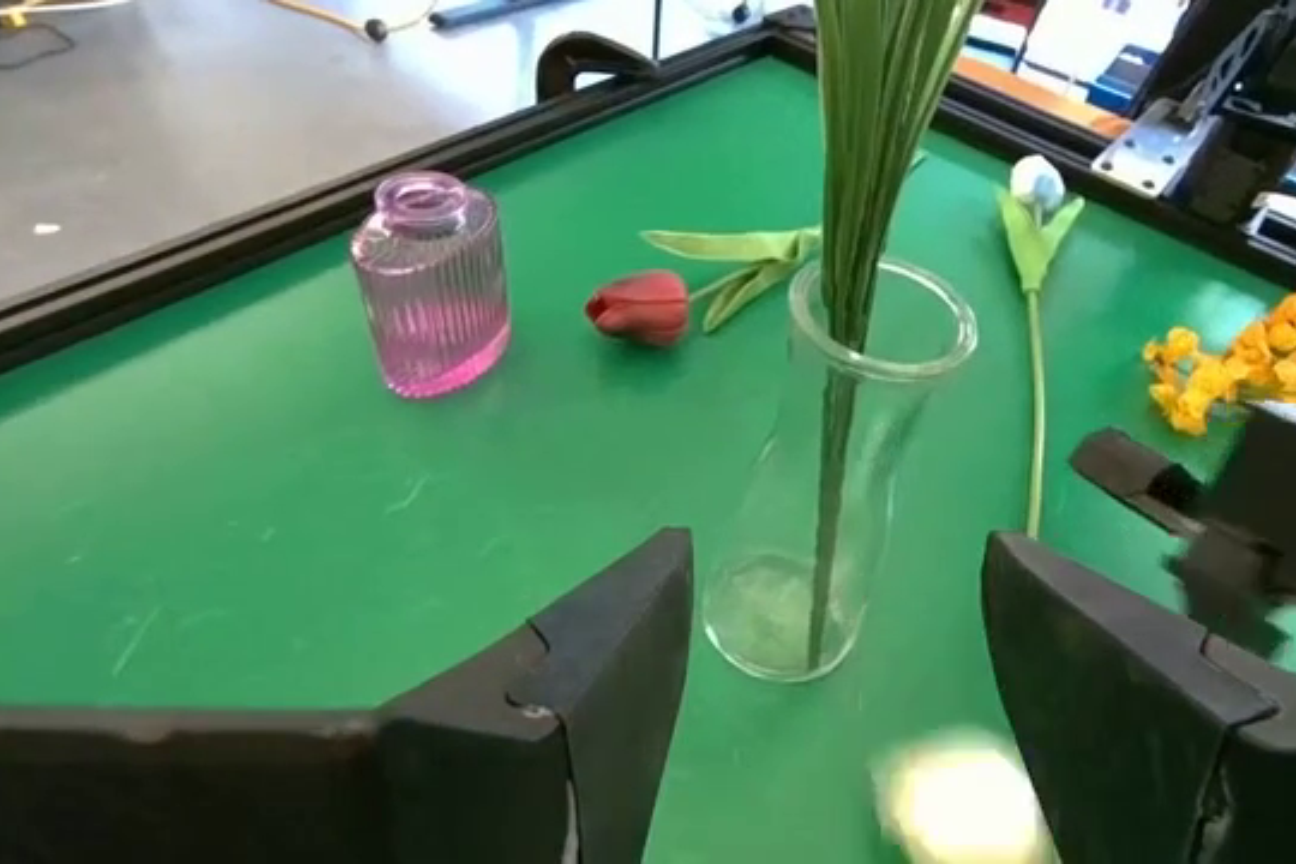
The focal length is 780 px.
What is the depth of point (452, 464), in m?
0.314
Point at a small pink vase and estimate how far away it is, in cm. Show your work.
Position in the image: (430, 286)
Edge pixels: (413, 171), (450, 391)
Apparent span = √((450 - 413)² + (391 - 171)²) = 223 px
Real span ≈ 9.1 cm
Distance = focal length × real span / apparent span = 780 × 9.1 / 223 = 31.8 cm
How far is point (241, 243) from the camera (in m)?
0.365
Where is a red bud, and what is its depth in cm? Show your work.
Position in the image: (639, 306)
Edge pixels: (586, 309), (687, 309)
Apparent span = 687 - 586 = 101 px
Real span ≈ 4.6 cm
Distance = focal length × real span / apparent span = 780 × 4.6 / 101 = 35.5 cm
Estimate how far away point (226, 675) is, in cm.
24.4
